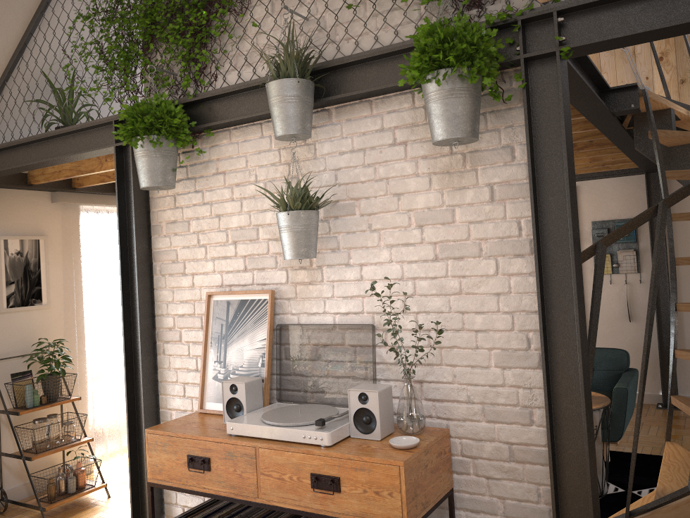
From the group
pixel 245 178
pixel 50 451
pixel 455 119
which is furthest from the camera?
pixel 50 451

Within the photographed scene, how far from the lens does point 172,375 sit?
333 centimetres

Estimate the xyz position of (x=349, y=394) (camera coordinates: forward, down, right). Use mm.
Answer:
(2460, 528, 18)

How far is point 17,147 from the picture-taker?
392 centimetres

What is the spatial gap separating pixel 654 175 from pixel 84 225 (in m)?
5.47

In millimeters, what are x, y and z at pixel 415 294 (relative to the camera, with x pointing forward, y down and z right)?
(2602, 149, 294)

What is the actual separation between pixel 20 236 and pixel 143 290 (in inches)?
82.0

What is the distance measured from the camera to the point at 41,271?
16.3 feet

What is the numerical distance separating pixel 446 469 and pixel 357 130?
1445 millimetres

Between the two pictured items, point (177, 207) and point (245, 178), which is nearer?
point (245, 178)

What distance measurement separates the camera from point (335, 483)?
7.46 feet

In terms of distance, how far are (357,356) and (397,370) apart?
0.62 ft

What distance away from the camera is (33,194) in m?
4.95

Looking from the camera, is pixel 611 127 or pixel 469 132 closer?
pixel 469 132

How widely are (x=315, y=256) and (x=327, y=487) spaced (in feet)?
3.01

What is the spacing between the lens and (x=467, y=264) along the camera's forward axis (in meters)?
2.48

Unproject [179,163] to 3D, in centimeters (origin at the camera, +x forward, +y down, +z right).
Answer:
(308, -48, -82)

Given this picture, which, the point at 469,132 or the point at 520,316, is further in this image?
the point at 520,316

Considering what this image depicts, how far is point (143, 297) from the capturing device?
11.0 ft

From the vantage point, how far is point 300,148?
9.43 ft

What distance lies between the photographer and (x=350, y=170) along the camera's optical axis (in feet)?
8.98

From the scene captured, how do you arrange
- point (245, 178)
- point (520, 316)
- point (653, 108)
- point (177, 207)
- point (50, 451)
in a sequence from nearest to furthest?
1. point (520, 316)
2. point (245, 178)
3. point (177, 207)
4. point (653, 108)
5. point (50, 451)

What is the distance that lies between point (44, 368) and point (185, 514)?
2732mm
